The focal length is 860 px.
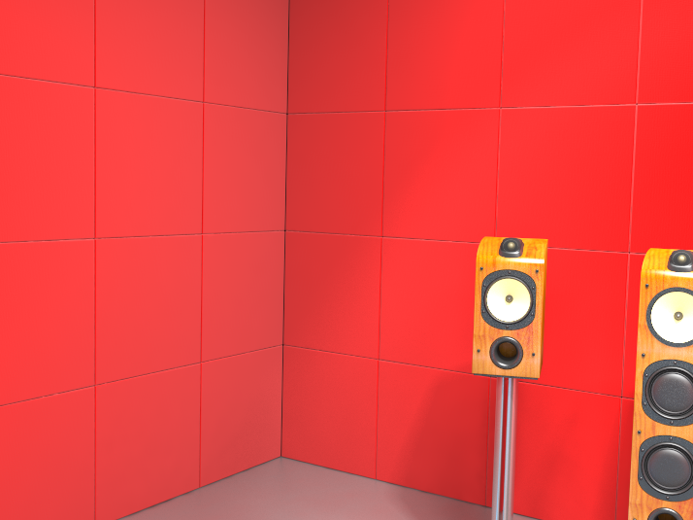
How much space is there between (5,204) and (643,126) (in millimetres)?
2046

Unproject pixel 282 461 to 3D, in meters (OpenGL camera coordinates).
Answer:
(-0.28, -0.88, -3.77)

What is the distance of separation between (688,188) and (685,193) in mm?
21

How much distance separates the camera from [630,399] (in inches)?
114

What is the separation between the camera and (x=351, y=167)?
3523mm

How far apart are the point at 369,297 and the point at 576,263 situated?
89 cm

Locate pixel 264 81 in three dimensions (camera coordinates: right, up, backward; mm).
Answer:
(-337, 736, -3569)

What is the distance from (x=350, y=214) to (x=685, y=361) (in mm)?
1617

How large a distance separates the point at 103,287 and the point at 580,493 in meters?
1.82

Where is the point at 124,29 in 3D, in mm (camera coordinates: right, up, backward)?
(-753, 783, -2972)

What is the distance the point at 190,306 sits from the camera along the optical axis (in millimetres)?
3314

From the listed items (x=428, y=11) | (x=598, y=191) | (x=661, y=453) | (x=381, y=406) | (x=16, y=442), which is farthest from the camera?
(x=381, y=406)

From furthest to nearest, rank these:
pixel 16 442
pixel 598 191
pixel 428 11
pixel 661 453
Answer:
pixel 428 11, pixel 598 191, pixel 16 442, pixel 661 453

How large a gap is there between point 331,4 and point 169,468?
1.94m

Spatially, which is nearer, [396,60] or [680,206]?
[680,206]

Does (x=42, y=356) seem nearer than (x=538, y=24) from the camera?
Yes

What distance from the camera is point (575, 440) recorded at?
3032 millimetres

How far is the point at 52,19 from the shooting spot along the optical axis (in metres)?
2.74

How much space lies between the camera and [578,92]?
116 inches

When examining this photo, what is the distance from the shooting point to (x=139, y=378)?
3129mm

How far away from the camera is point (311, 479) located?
354cm

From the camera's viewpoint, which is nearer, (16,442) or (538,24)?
(16,442)

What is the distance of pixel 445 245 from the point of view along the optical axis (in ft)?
10.8
